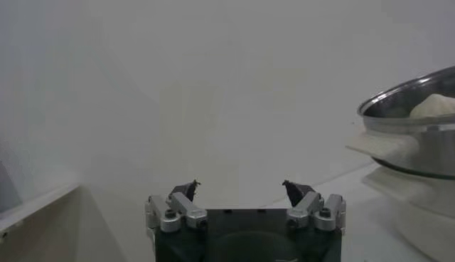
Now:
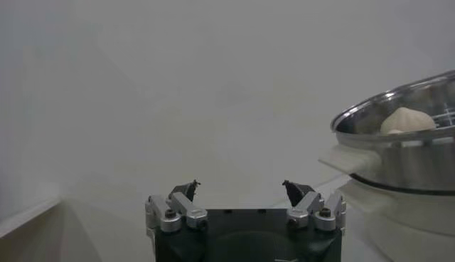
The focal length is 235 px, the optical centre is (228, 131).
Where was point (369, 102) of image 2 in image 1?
[399, 88]
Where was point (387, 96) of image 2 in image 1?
[420, 82]
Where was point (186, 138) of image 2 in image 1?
[203, 125]
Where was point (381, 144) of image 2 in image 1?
[417, 129]
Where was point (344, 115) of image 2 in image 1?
[372, 101]
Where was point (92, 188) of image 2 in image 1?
[109, 174]
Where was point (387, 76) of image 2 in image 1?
[412, 64]
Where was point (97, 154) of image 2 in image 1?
[114, 140]
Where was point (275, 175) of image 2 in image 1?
[292, 165]
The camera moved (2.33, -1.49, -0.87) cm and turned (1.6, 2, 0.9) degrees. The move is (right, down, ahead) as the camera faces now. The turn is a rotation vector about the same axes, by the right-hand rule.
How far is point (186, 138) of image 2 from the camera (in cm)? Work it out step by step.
Match in image 1: (203, 125)
Lens distortion: small
Without the rotation = (203, 125) rotated by (-1.6, -2, -0.9) degrees = (195, 132)
Parallax in x = 195 − 186 = 9 px, too small to triangulate
Estimated depth ≈ 63.6 cm
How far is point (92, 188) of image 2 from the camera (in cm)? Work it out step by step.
Match in image 1: (109, 174)
Lens distortion: small
Without the rotation = (109, 174) rotated by (-1.6, -2, -0.9) degrees = (99, 184)
Parallax in x = 99 − 92 = 7 px, too small to triangulate
Estimated depth ≈ 63.2 cm
